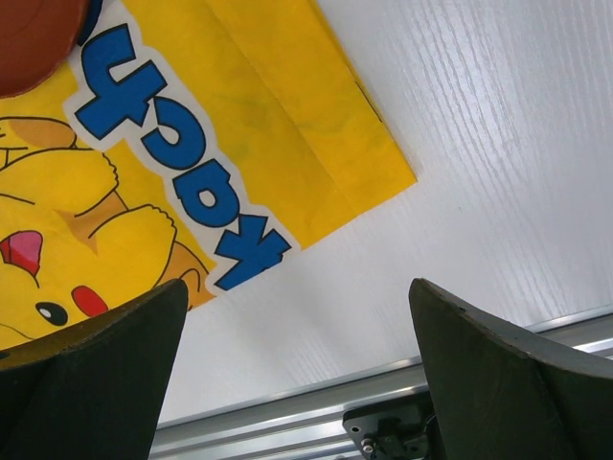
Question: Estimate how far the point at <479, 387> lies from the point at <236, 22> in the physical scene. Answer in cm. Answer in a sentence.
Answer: The distance from the point at <236, 22> to the point at <479, 387> is 20.9 cm.

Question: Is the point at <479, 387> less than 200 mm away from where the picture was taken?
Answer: Yes.

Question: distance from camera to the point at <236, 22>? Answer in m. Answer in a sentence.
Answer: The depth of the point at <236, 22> is 0.206 m.

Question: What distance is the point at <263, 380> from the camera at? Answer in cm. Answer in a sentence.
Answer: The point at <263, 380> sits 34.1 cm from the camera.

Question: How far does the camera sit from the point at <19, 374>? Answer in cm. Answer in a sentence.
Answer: The distance from the camera to the point at <19, 374> is 6.1 cm.

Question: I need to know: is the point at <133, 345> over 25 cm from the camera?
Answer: No.

